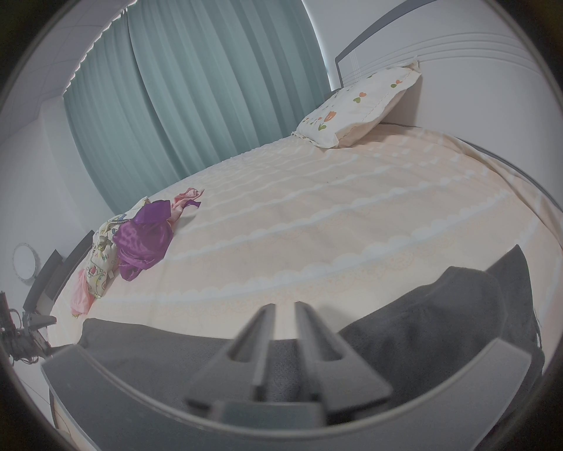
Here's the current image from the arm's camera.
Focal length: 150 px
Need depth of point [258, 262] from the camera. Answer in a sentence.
Looking through the camera, point [258, 262] is about 16.4 centimeters away.
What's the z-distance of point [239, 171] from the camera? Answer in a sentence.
Along the camera's viewing axis, point [239, 171] is 52.4 centimeters out.
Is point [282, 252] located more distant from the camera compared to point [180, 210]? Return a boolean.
false
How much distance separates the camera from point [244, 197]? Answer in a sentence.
The distance from the camera to point [244, 197] is 31.3 centimeters.
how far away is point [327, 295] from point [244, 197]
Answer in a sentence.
The segment joining point [244, 197] and point [327, 295] has a length of 25.7 centimeters.
